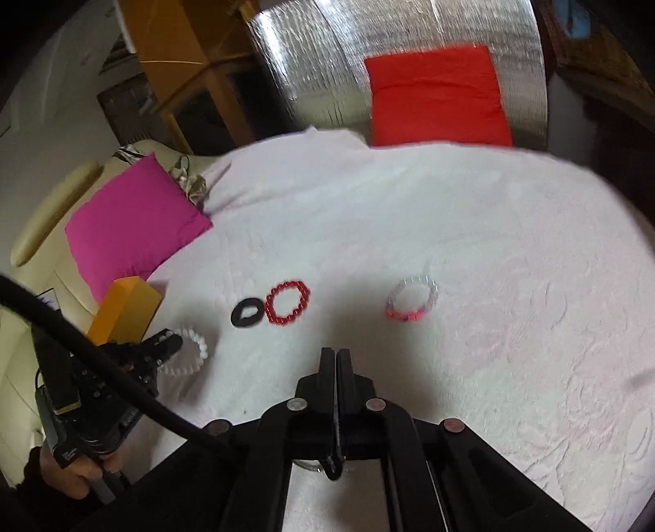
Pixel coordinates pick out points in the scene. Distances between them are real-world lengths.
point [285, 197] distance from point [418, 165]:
277 millimetres
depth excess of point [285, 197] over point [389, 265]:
227 millimetres
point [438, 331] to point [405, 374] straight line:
49 millimetres
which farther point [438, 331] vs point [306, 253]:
Point [306, 253]
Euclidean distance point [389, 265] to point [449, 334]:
105 millimetres
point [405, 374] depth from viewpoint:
192 millimetres
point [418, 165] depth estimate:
423 millimetres
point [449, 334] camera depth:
200 millimetres
